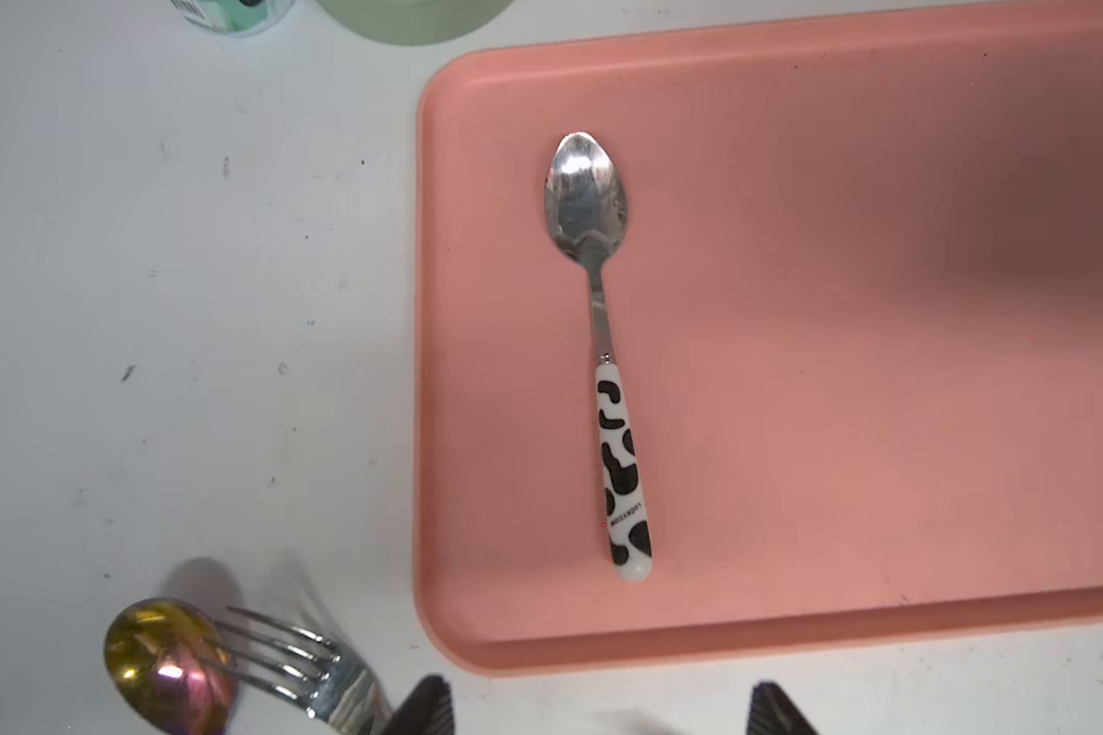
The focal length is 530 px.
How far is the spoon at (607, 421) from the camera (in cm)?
22.5
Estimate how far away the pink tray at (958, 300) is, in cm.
23.7
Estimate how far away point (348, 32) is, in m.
0.285
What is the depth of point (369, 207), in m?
0.259
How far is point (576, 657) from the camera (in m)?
0.206
